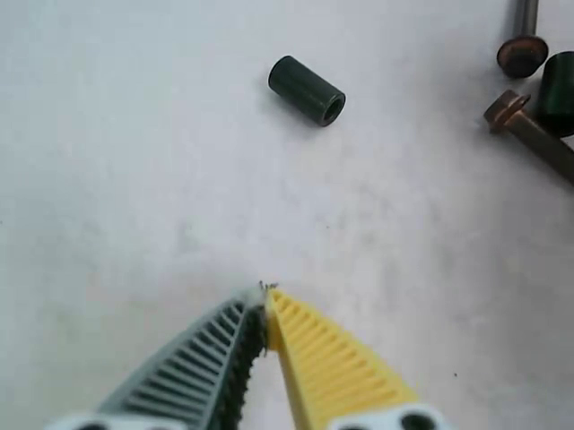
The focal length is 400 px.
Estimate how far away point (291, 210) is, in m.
0.184
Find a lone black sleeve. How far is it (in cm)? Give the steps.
Position in the image: (307, 90)
Opposite edges: (272, 67), (338, 114)
Apparent span = sqrt((338 - 272)^2 + (114 - 67)^2) = 81 px
Real span: about 4.0 cm
Distance from the camera = focal length * real span / apparent span = 400 * 4.0 / 81 = 19.8 cm
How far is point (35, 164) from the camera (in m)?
0.205
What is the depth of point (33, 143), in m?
0.210
